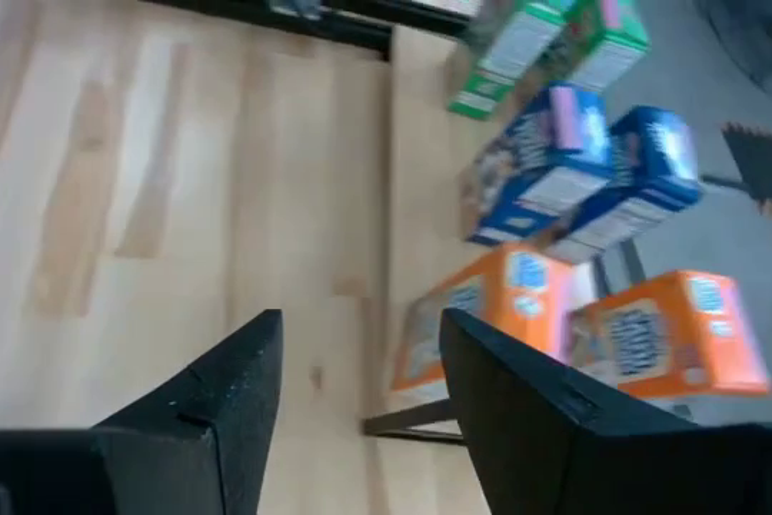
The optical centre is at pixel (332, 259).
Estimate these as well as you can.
The pink strip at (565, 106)'s position minus the fingertip position, in camera axes x right, y down, z forward, units of inches: what is it? [5.8, -4.6, 8.0]
